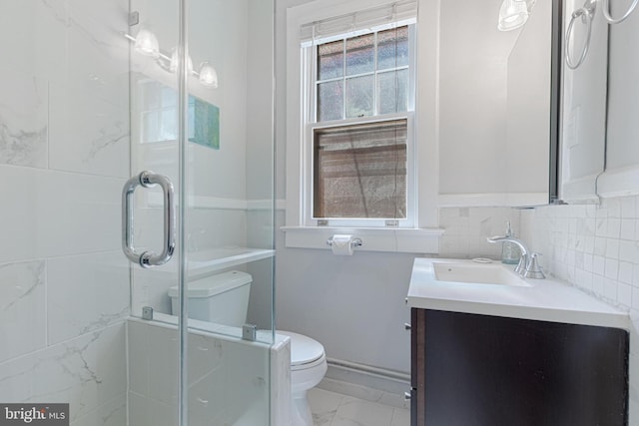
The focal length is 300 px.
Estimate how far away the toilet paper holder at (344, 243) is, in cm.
165.2
